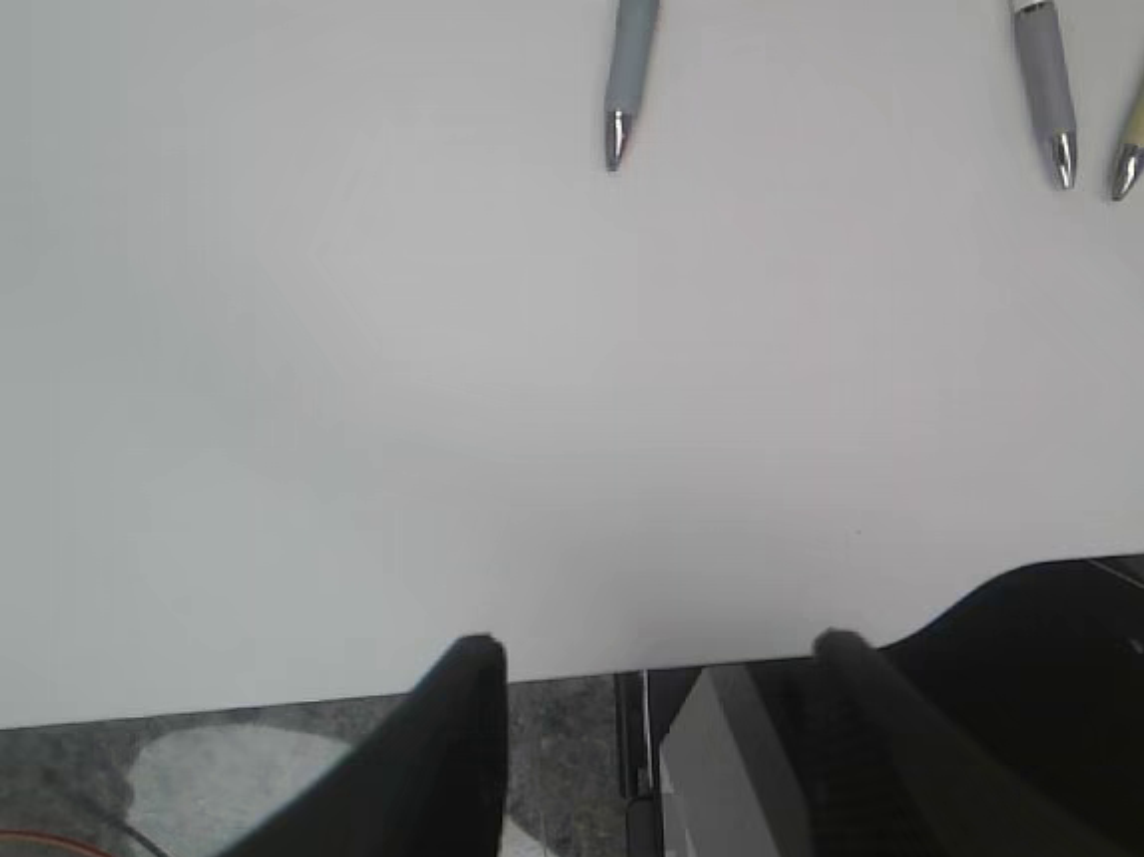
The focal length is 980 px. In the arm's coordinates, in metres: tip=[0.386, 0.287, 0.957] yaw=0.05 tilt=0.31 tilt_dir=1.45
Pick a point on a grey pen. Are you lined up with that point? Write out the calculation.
Grey pen: at (622, 120)
Spot straight below the gripper: (615, 510)
Error right in the picture ≈ 0.001 m
Error up in the picture ≈ 0.121 m
Picture right, in the arm's axes = (cos(yaw), sin(yaw)) = (cos(0.05), sin(0.05)) = (0.999, 0.050)
Picture up, in the arm's axes = (-sin(yaw), cos(yaw)) = (-0.050, 0.999)
Move = error right · picture right + error up · picture up = 0.001 · (0.999, 0.050) + 0.121 · (-0.050, 0.999) = (-0.005, 0.121) m
Target = tip + move = (0.386, 0.287) + (-0.005, 0.121) = (0.381, 0.408) m
Distance to move = √((-0.005)² + 0.121²) = 0.121 m
Lined up (within 0.02 m)? 0.121 ≥ 0.02, so no
